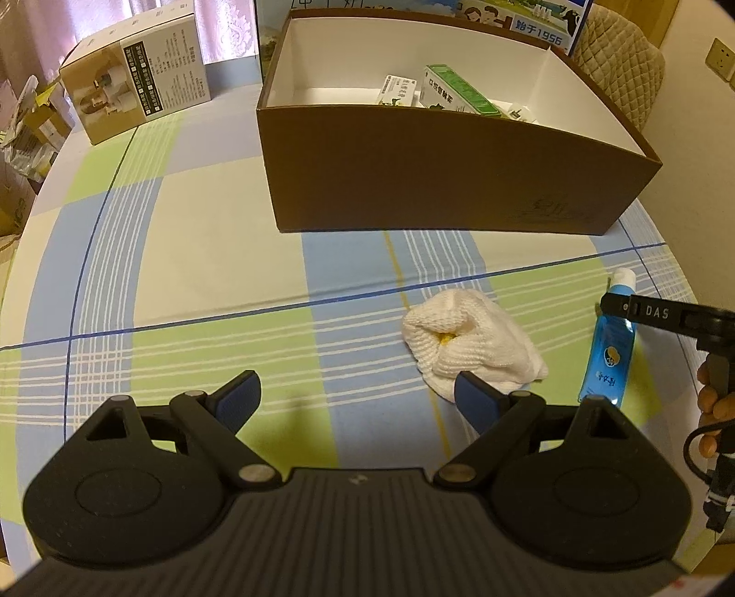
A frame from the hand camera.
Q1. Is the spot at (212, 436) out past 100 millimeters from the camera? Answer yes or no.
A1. No

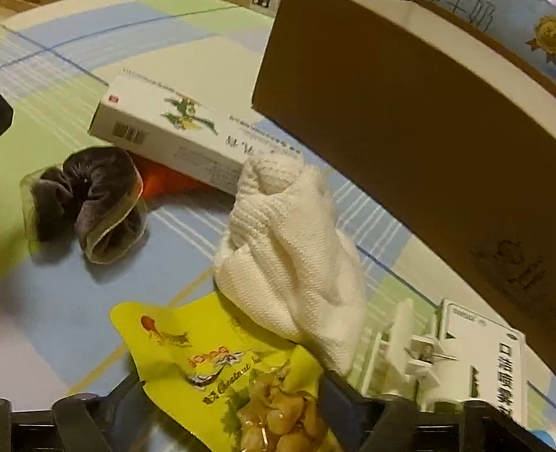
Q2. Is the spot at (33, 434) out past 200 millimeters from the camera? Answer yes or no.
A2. No

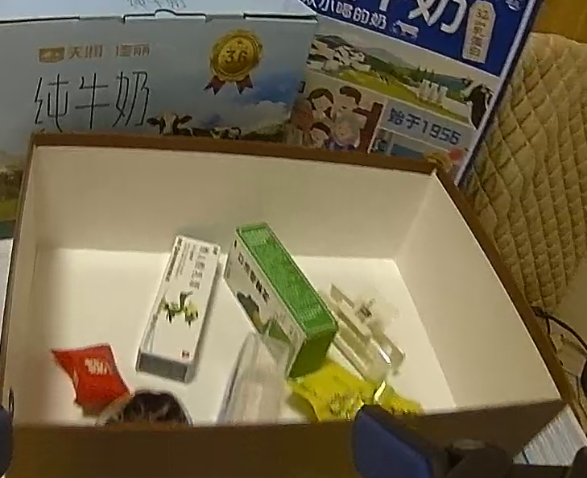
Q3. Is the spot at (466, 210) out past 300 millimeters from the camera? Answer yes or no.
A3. Yes

